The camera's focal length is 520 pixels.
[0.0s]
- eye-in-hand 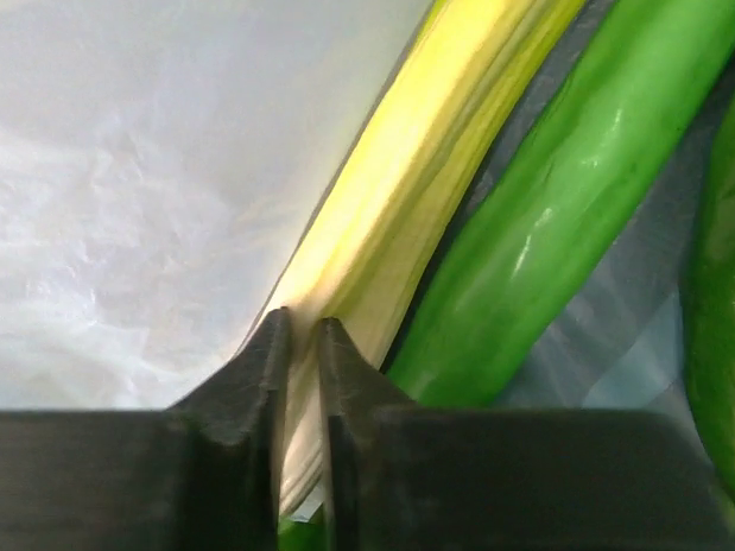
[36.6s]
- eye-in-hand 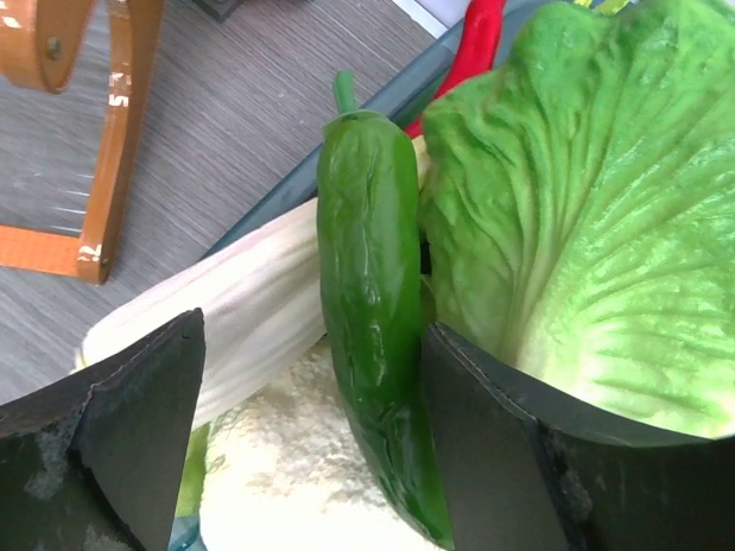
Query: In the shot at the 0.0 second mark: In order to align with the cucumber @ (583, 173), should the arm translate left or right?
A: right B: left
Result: A: right
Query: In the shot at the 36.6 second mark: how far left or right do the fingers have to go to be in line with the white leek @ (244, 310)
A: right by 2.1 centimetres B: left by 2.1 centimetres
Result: B: left by 2.1 centimetres
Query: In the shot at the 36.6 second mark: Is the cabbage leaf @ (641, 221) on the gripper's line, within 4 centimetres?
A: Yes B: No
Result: B: No
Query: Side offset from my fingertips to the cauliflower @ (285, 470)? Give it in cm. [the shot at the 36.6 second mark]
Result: left by 0.8 centimetres
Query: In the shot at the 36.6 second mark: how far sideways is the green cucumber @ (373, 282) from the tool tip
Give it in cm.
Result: right by 1.8 centimetres
